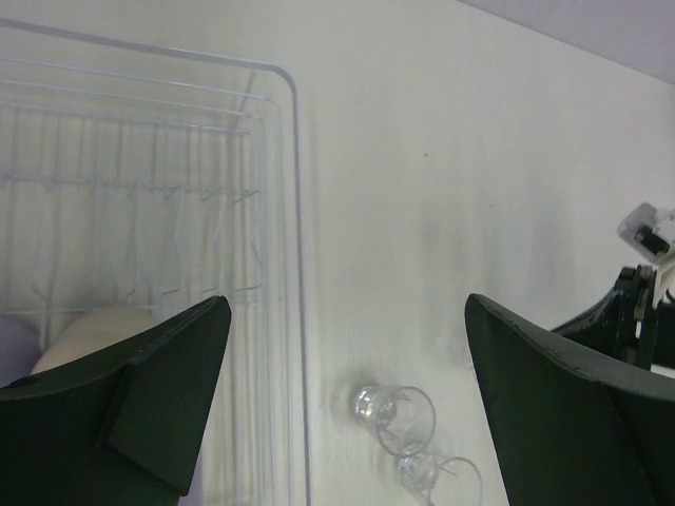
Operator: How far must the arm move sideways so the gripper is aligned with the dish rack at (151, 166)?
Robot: 18.7 cm to the left.
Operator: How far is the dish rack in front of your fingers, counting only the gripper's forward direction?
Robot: 23.4 cm.
